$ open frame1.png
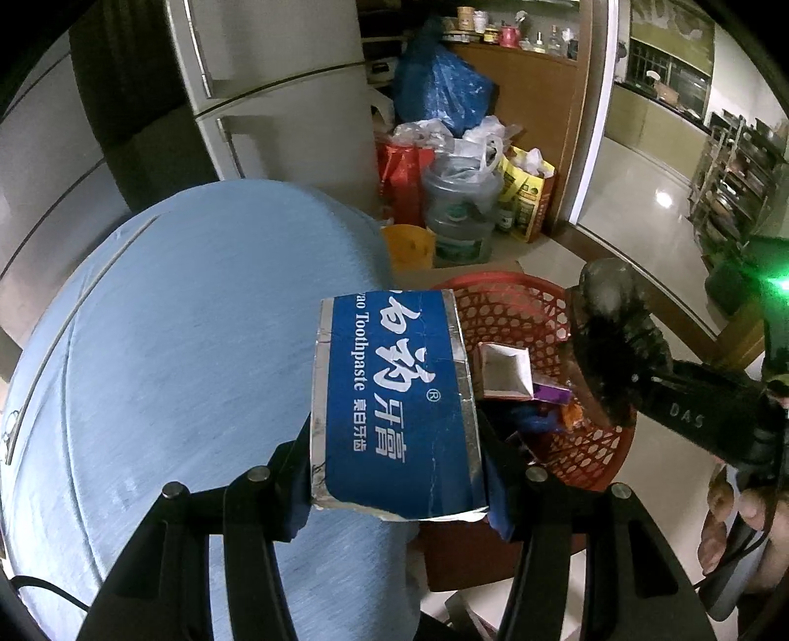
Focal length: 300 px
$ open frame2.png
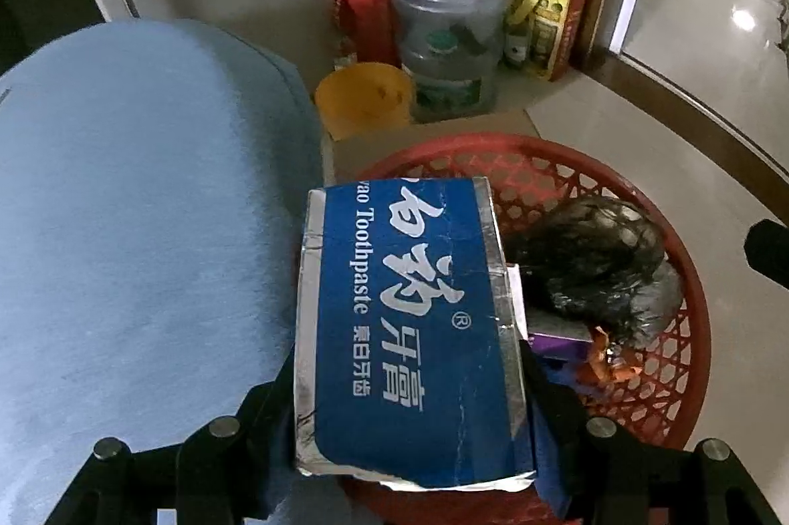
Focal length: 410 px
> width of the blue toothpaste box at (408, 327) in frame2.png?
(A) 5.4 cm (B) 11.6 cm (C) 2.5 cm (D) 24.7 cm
(A)
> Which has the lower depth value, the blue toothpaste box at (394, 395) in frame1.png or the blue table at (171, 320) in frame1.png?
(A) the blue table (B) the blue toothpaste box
(B)
